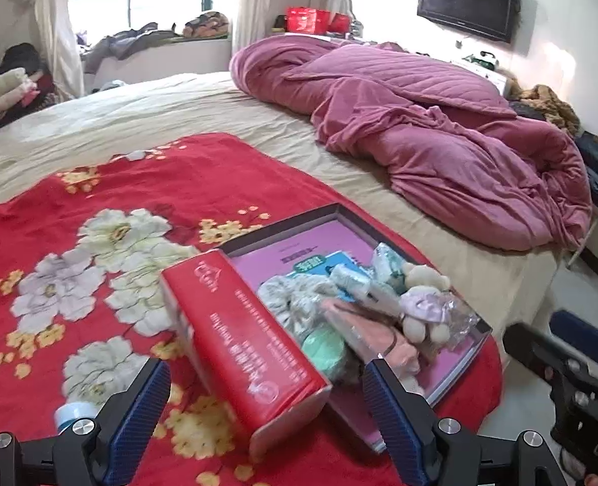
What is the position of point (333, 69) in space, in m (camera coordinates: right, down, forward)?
(0.118, -0.553, 0.879)

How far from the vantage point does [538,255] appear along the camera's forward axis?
558mm

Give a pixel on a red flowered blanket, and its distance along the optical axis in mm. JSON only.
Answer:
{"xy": [23, 236], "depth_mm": 402}

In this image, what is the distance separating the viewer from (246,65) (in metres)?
0.974

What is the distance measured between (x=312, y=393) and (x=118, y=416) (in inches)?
6.29

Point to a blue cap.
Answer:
(74, 414)

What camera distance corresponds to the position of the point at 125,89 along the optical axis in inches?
50.75

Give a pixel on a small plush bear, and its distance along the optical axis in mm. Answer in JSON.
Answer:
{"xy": [425, 294], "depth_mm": 307}

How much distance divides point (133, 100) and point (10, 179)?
703mm

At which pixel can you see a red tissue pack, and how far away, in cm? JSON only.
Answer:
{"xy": [245, 338], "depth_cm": 23.2}

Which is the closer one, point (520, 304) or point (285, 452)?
point (285, 452)

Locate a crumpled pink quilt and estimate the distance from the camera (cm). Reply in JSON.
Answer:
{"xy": [453, 144], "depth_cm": 54.5}

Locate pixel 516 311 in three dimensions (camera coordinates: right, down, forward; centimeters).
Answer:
(37.2, 10.2, 42.7)

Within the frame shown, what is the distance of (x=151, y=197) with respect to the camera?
51.7 cm

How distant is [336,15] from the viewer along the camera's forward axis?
2518 mm

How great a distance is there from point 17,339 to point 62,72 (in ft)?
7.563

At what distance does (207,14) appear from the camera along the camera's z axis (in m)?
2.297

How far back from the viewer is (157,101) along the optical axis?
1.094m

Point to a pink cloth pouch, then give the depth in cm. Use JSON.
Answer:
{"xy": [371, 333], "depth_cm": 25.8}

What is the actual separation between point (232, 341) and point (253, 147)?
1.781ft

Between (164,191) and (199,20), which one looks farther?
(199,20)

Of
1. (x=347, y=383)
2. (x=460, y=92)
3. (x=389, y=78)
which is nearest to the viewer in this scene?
(x=347, y=383)

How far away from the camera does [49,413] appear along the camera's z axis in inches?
8.09
